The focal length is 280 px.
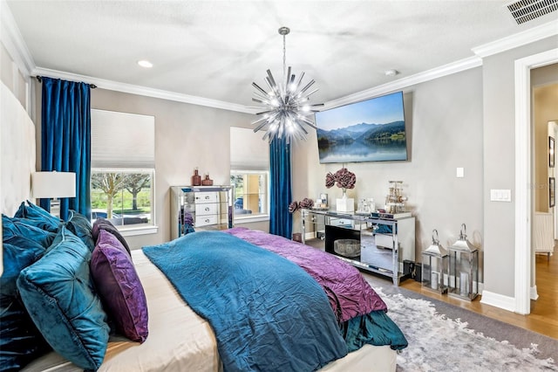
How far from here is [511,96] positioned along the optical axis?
2.83 m

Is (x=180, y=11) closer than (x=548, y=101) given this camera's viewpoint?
Yes

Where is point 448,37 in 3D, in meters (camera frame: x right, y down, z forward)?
(1.63, -1.43, 2.73)

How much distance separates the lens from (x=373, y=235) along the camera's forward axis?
381 cm

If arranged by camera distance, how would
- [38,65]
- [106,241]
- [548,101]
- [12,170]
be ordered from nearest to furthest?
[106,241] < [12,170] < [38,65] < [548,101]

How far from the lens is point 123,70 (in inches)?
134

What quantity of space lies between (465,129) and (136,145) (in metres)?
4.30

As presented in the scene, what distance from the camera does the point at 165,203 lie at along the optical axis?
14.0ft

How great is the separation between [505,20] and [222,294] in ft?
10.4

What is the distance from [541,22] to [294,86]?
224 cm

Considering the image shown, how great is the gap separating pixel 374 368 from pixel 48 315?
69.6 inches

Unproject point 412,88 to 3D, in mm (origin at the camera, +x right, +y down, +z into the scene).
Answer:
(1834, -1332, 3896)

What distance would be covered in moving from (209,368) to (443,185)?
346 centimetres

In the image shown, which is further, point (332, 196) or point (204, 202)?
point (332, 196)

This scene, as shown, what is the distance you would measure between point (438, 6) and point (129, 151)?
3.87 m

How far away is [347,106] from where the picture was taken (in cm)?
434

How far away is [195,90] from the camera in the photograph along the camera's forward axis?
4.14m

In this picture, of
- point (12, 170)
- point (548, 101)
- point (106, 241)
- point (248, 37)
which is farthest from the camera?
point (548, 101)

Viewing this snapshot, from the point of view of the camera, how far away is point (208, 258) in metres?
2.01

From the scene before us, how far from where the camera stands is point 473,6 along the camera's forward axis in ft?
7.38

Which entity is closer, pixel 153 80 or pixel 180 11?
pixel 180 11

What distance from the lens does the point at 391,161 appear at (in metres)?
4.16

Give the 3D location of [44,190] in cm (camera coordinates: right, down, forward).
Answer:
(-227, 5, 276)
